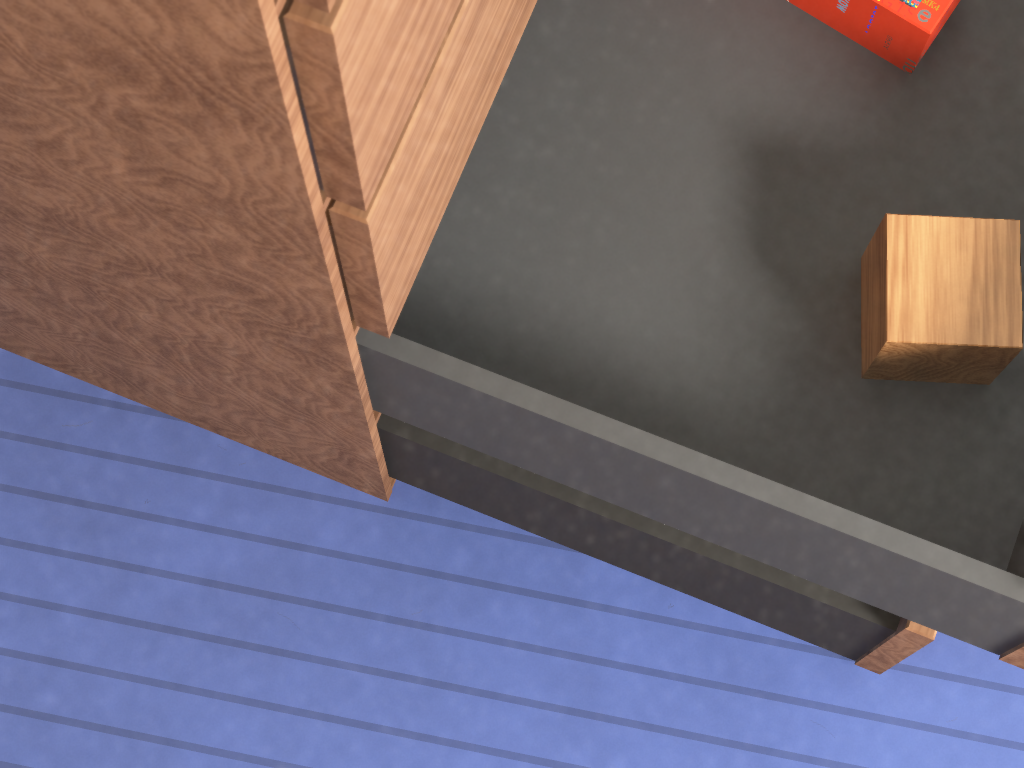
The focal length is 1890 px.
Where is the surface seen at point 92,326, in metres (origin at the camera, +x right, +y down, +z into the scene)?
(-0.168, -0.023, 0.757)

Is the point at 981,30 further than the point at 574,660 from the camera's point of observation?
No

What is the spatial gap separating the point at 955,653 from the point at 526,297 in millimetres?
263

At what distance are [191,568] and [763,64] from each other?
336 millimetres

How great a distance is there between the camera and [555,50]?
2.582 ft

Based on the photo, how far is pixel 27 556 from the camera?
85.5 cm

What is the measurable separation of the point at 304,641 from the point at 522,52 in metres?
0.28

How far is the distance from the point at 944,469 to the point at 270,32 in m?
0.41

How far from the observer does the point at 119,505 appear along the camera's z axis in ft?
2.83

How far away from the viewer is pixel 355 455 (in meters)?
0.79

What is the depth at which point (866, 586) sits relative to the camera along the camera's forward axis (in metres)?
0.70

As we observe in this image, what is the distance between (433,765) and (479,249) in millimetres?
233

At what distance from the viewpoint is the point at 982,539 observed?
73.2 cm

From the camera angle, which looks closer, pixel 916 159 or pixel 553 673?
pixel 916 159

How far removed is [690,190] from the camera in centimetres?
77.1

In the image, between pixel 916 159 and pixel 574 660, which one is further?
pixel 574 660

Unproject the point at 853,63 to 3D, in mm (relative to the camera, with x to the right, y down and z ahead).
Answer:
(142, -133, 787)

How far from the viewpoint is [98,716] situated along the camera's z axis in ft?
2.74

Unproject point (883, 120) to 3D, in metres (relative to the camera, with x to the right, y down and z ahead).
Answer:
(0.153, -0.108, 0.780)

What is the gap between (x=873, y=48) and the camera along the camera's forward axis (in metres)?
0.78

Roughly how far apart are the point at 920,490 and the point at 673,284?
12.7cm
